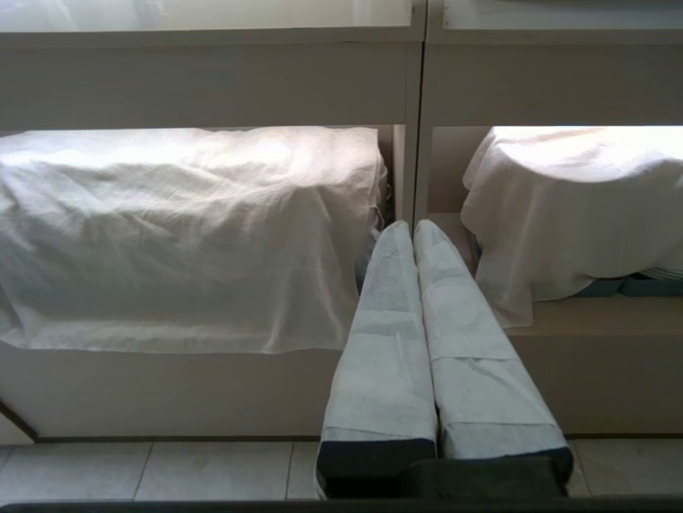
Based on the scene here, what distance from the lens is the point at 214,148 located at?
2.775 feet

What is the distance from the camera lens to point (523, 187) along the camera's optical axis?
2.372 ft

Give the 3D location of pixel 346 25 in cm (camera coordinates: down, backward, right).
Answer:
(-22.4, -45.0, 0.5)

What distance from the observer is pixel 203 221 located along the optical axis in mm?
774

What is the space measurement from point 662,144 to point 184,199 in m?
0.79

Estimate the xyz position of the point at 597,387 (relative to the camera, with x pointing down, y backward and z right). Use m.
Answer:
(0.260, -0.878, 0.510)

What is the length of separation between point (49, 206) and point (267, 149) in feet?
1.24

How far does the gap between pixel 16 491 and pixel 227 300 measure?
0.72 m

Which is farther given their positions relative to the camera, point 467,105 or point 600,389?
point 600,389

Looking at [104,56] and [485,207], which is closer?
[104,56]

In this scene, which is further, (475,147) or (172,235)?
(475,147)

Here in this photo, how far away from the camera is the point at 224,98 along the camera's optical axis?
1.667 feet

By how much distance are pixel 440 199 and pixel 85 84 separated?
699mm

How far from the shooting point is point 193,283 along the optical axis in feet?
2.66

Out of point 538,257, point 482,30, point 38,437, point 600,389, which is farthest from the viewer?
point 38,437

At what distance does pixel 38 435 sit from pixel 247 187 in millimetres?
805

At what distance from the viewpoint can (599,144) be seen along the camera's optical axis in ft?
2.40

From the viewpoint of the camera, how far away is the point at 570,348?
794 mm

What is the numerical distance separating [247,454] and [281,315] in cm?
46.2

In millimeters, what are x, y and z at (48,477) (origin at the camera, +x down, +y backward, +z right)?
(495, -1067, -654)

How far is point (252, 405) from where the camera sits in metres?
0.97

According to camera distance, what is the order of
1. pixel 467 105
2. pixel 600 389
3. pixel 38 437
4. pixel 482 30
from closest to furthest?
pixel 482 30
pixel 467 105
pixel 600 389
pixel 38 437

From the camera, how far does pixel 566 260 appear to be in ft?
2.47
